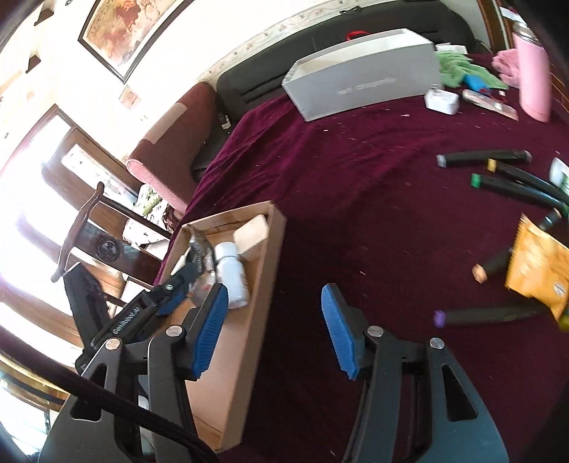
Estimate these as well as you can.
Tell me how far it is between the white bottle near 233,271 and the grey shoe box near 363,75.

36.5cm.

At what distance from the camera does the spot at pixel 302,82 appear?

31.9cm.

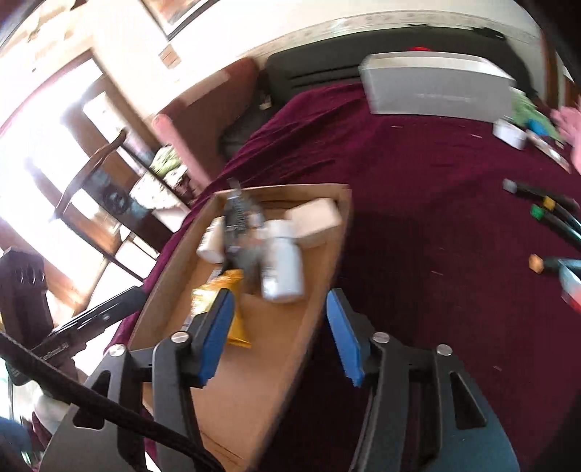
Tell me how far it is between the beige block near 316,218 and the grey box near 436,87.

31.9cm.

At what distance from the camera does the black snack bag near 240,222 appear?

23.8cm.

